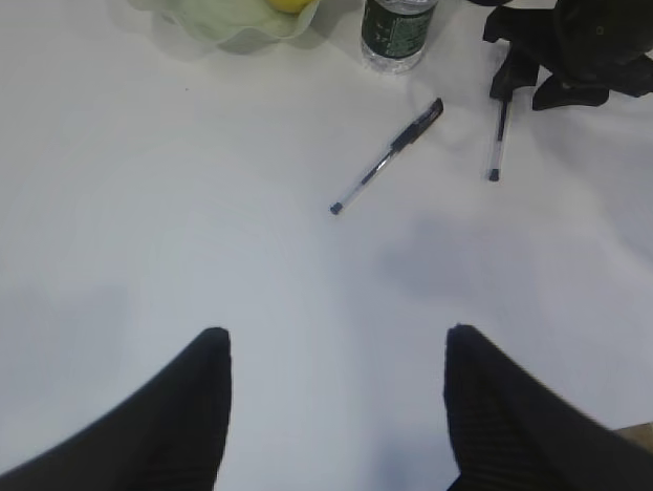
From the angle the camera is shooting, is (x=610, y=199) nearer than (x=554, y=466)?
No

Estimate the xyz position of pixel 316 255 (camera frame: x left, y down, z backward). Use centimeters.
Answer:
(0.9, 0.8, -42.9)

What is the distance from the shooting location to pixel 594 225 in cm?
45.0

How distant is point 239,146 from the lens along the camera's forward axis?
456 mm

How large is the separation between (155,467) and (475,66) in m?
0.495

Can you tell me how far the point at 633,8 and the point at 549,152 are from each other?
177 mm

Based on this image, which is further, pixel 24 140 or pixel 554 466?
pixel 24 140

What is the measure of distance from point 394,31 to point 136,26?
24.6 centimetres

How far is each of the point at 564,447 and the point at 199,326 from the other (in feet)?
1.189

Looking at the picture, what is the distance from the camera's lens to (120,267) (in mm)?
418

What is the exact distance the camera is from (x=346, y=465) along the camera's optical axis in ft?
1.258

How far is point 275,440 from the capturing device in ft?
1.267

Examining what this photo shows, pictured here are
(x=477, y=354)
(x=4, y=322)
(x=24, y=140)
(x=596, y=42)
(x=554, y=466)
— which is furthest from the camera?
(x=24, y=140)

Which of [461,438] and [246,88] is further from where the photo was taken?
[246,88]

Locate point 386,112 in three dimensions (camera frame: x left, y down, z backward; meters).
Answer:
(-0.055, -0.123, -0.473)

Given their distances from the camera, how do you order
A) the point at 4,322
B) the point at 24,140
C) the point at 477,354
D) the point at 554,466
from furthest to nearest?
1. the point at 24,140
2. the point at 4,322
3. the point at 477,354
4. the point at 554,466

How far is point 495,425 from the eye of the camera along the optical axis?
0.089 m

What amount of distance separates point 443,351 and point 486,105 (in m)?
0.234

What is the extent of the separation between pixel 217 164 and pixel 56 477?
15.78 inches

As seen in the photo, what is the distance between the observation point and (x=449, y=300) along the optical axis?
0.424m

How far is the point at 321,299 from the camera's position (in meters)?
0.418

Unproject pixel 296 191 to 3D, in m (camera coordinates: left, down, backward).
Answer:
(0.026, -0.047, -0.445)

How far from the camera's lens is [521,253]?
439mm
